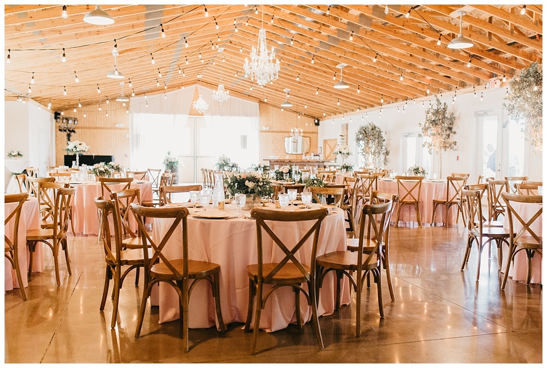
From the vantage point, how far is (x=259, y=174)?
13.0 ft

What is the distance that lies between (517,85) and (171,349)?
8.61 metres

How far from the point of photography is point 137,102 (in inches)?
747

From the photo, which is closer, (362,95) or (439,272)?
(439,272)

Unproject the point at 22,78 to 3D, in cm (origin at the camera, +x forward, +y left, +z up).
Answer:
(1192, 652, 273)

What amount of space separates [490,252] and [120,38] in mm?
8160

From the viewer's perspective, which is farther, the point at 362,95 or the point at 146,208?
the point at 362,95

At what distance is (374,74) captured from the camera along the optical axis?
12.8 m

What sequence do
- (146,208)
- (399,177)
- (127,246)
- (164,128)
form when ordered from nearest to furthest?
1. (146,208)
2. (127,246)
3. (399,177)
4. (164,128)

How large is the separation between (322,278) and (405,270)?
1.85m

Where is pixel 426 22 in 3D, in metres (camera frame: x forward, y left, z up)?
(8.18, -2.72, 2.88)

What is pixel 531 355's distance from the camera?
290 cm

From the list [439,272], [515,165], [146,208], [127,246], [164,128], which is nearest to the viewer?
[146,208]

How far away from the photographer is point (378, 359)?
9.36ft

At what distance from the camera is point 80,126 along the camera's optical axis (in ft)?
60.9

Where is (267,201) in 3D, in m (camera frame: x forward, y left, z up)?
(4.41, 0.05, -0.16)

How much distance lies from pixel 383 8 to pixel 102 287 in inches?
269

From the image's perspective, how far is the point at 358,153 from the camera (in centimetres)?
1794

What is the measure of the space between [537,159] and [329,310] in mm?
8326

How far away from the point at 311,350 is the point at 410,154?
1320 cm

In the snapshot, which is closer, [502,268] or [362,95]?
[502,268]

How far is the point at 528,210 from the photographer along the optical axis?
4.55 metres

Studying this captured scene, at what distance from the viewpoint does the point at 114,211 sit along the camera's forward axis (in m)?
3.29
